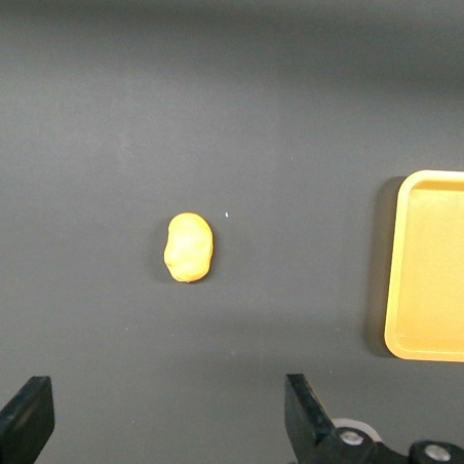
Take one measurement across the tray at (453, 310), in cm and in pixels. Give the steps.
Real size ≈ 26.2 cm
Edge pixels: (452, 361), (459, 172)
Size in the image = √((459 - 452)² + (361 - 172)²) = 189 px
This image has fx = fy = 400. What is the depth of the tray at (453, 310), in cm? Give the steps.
Distance = focal length · real size / size in the image = 400 · 26.2 / 189 = 55.4 cm
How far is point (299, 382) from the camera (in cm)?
14.1
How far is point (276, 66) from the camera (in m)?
0.547
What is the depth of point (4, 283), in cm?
58.1
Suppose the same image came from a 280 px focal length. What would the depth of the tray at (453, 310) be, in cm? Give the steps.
Distance = focal length · real size / size in the image = 280 · 26.2 / 189 = 38.8 cm
